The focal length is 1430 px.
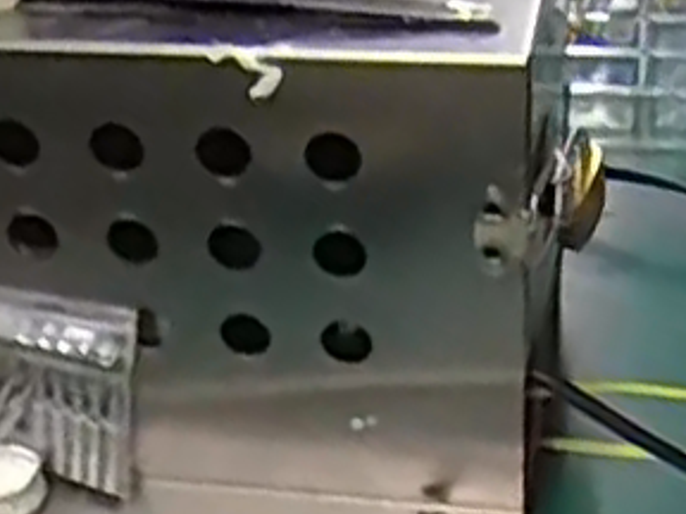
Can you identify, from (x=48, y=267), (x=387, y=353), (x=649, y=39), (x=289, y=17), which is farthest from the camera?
(x=649, y=39)

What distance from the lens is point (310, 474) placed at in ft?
1.46

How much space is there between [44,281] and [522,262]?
0.458 ft

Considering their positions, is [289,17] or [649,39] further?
[649,39]

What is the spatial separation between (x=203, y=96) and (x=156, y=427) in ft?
0.43

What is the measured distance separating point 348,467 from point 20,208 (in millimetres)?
129

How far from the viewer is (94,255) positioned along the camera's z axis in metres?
0.41

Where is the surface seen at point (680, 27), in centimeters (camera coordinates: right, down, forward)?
(16.2, -11.1, 68.7)

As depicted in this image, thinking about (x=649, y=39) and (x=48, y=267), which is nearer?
(x=48, y=267)

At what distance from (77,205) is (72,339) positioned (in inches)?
1.67

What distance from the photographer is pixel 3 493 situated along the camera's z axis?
1.413 ft

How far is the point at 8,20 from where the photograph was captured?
38.8 centimetres

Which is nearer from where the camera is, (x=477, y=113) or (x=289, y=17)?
(x=289, y=17)

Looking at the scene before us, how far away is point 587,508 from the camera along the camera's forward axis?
1.502ft

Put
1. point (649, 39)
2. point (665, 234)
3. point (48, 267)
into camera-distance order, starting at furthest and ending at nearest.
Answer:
point (649, 39)
point (665, 234)
point (48, 267)

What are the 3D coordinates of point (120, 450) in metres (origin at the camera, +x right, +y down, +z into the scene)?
(-0.068, 0.060, 0.438)

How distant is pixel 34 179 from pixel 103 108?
3.3 cm

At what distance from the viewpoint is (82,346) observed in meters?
0.42

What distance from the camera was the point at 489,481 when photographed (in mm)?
433

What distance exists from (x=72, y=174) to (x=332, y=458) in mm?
123

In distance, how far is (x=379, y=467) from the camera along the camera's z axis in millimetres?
442

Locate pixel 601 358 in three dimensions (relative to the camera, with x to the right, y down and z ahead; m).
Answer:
(0.113, 0.044, 0.620)

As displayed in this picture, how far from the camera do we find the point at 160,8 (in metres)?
0.38
